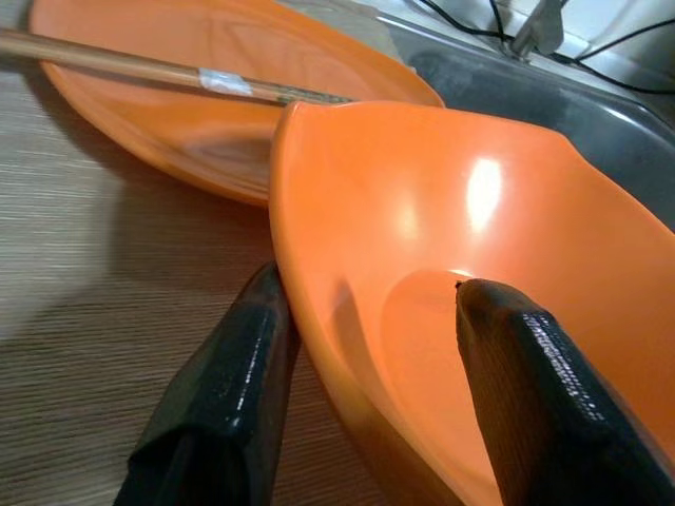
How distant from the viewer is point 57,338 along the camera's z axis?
11.2 cm

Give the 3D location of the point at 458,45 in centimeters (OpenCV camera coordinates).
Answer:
(13.3, -23.9, 48.1)

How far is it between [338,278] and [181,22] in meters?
0.204

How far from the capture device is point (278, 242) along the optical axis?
3.55 inches

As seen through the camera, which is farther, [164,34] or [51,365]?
[164,34]

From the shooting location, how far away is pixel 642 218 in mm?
196

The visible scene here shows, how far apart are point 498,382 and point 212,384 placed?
4.9 cm

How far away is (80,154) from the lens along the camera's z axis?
155 mm

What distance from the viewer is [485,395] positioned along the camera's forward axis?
8.2cm

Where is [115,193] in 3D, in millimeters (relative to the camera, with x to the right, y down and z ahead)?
(-80, -22, 150)

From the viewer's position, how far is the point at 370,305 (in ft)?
0.500

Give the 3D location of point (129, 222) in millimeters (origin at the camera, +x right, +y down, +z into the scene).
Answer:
(-72, -11, 145)

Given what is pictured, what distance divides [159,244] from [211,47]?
0.495 feet

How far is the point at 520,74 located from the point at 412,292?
0.469 meters

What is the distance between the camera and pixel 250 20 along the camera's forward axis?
0.932 ft

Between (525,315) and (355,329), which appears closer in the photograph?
(525,315)

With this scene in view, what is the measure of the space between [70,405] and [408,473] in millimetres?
85

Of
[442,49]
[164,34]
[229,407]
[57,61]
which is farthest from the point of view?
[442,49]

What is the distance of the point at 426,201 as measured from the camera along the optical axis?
0.184m

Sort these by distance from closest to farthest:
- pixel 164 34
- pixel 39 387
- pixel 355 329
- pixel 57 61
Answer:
pixel 39 387, pixel 355 329, pixel 57 61, pixel 164 34

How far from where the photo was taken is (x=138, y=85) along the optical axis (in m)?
0.183

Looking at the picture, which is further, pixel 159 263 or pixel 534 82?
pixel 534 82

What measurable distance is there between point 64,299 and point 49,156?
0.061 metres
